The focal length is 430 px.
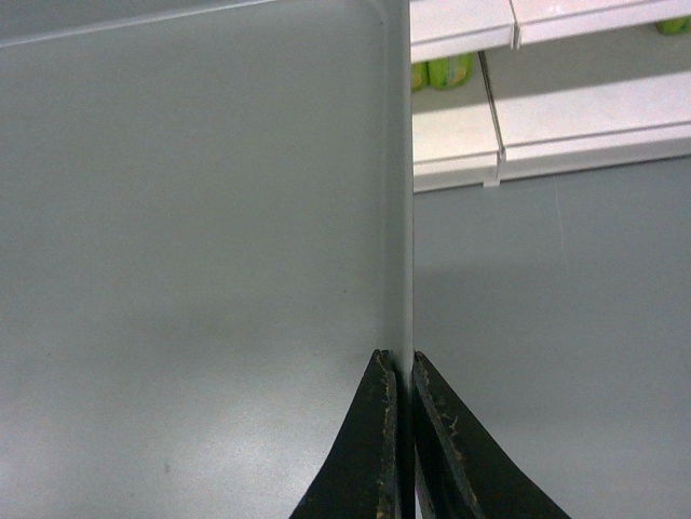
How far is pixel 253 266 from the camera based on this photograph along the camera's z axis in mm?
123

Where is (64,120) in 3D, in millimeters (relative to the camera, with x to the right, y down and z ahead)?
(-110, -55, 162)

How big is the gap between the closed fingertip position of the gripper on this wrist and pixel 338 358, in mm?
15

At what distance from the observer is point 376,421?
74 millimetres

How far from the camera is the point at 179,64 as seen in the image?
16.0cm

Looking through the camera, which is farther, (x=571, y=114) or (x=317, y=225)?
(x=571, y=114)

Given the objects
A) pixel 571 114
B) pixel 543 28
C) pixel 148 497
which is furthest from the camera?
pixel 571 114

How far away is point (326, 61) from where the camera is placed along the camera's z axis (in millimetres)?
147

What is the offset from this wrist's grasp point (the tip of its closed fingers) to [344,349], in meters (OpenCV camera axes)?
(-0.012, -0.002, 0.007)

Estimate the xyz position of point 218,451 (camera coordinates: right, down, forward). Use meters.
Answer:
(-0.034, 0.045, 0.106)

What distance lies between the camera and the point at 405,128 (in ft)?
0.390

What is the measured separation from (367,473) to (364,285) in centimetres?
5.6

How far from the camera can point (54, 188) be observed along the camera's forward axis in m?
0.150

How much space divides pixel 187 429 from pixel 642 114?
1.055m

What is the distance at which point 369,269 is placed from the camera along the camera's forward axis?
0.382 feet

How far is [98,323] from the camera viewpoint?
124 mm

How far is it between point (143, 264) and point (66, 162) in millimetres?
59

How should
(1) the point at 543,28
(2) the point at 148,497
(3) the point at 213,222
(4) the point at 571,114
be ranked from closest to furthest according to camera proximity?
1. (2) the point at 148,497
2. (3) the point at 213,222
3. (1) the point at 543,28
4. (4) the point at 571,114

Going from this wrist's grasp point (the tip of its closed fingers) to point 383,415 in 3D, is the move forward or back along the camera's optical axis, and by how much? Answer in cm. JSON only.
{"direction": "back", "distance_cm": 2.6}

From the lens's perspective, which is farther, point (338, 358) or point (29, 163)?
point (29, 163)

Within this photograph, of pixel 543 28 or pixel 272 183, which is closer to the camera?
pixel 272 183

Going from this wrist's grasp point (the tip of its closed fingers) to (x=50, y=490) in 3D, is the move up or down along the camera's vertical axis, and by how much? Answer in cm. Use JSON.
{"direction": "down", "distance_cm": 3.6}

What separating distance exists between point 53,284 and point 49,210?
3.0 centimetres

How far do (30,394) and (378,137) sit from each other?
126mm

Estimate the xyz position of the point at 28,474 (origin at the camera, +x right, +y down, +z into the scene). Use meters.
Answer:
(-0.091, 0.057, 0.119)

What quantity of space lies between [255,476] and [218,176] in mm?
89

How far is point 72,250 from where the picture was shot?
13.7 cm
